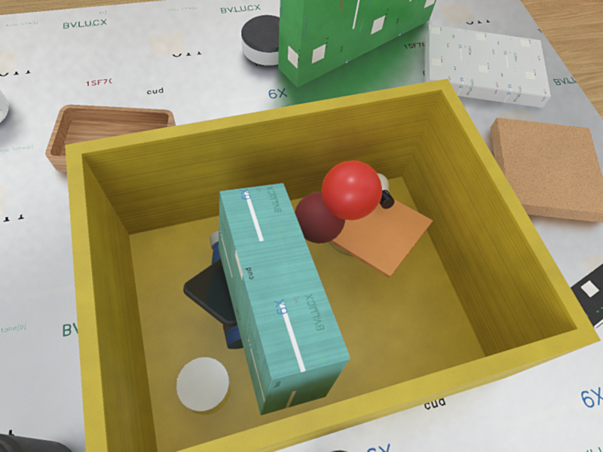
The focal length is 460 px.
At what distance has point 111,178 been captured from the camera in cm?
46.9

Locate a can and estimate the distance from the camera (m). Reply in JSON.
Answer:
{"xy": [261, 40], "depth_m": 0.709}

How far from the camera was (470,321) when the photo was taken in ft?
1.789

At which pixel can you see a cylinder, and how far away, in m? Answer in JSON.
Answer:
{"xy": [203, 386], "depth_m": 0.465}

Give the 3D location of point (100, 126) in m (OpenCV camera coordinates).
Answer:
(-0.285, -0.141, 0.650)

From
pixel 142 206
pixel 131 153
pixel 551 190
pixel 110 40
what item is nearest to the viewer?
pixel 131 153

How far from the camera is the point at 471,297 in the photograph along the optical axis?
0.531 meters

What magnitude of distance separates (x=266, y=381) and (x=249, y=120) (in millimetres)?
252

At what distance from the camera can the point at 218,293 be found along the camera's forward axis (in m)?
0.469

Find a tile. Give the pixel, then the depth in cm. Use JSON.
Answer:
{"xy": [383, 236], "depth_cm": 53.1}

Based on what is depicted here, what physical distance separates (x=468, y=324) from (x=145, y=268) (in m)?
0.394

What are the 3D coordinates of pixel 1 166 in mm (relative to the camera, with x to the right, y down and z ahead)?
(-400, -79, 612)

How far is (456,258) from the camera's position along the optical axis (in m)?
0.546

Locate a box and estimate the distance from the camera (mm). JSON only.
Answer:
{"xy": [550, 168], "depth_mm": 641}

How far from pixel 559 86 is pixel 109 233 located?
72.5 centimetres

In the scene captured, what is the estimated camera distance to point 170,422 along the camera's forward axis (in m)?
0.476

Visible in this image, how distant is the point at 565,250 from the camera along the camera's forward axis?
0.608 meters

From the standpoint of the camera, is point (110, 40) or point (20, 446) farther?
point (110, 40)

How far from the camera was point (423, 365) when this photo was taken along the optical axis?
20.51 inches

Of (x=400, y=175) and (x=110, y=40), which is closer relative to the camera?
(x=400, y=175)

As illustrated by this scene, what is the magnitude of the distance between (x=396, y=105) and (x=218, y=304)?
0.283 m
